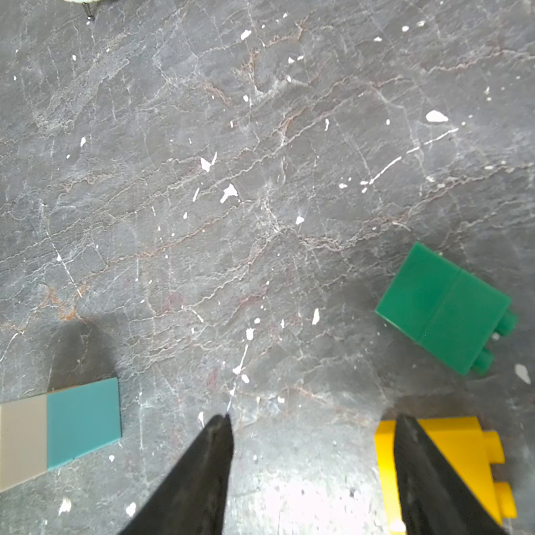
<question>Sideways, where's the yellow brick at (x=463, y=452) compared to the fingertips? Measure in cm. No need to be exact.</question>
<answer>5 right</answer>
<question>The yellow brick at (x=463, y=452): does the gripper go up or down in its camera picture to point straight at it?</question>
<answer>down</answer>
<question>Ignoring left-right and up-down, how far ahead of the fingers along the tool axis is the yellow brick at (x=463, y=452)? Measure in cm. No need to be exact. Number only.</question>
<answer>1</answer>
